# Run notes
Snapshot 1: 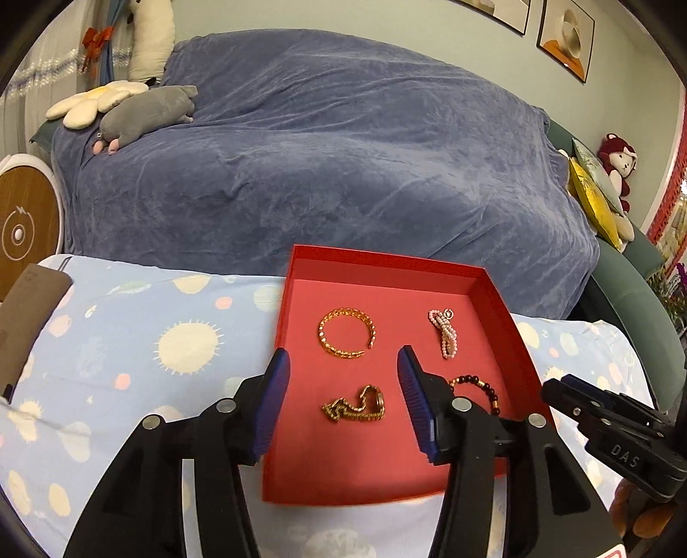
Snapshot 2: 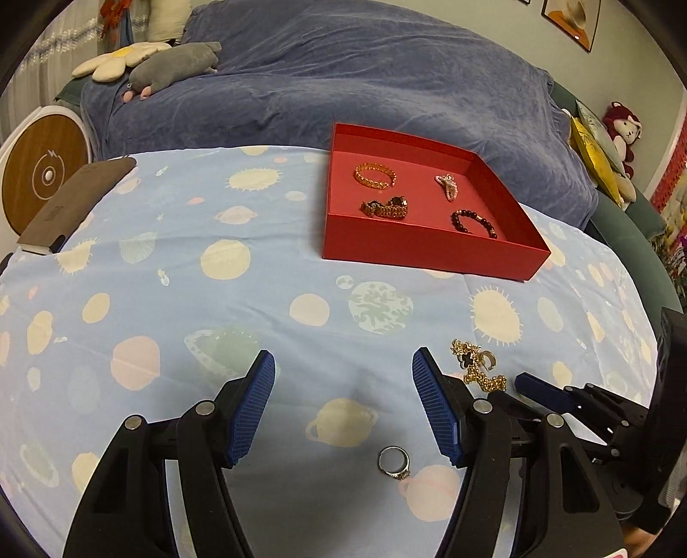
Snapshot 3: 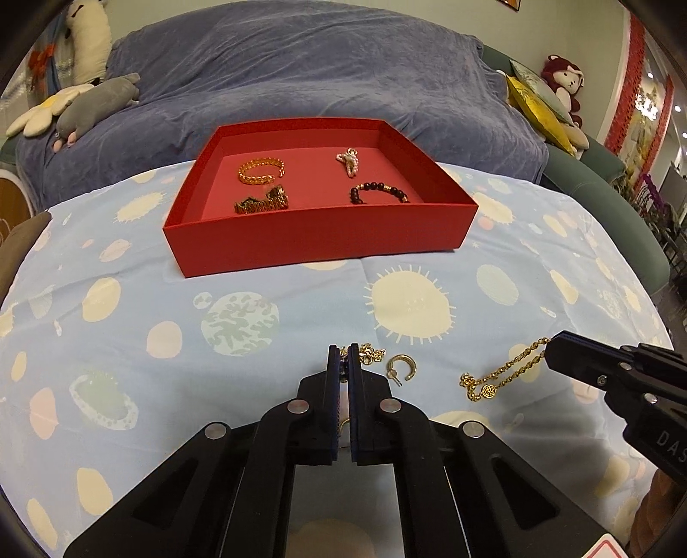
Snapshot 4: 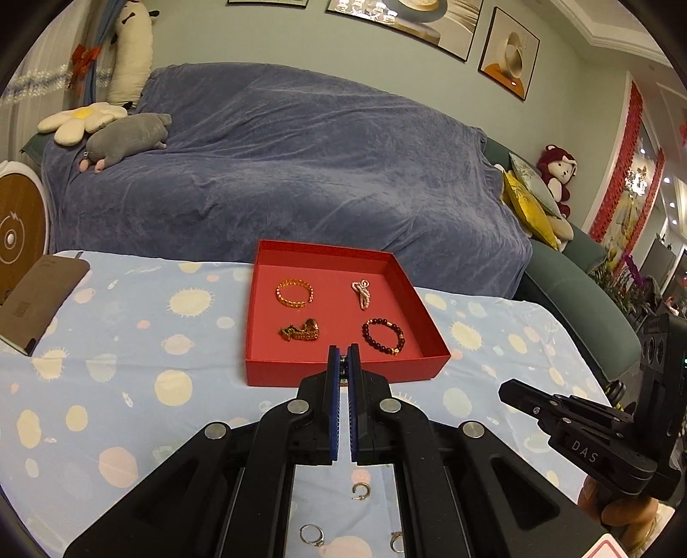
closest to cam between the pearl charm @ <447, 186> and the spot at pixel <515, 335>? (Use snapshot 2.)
the spot at pixel <515, 335>
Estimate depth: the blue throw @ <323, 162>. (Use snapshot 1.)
63.2 cm
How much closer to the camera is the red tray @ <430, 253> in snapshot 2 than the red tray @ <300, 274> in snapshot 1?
7.4 cm
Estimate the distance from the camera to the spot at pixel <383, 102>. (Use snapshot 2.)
66.3 cm
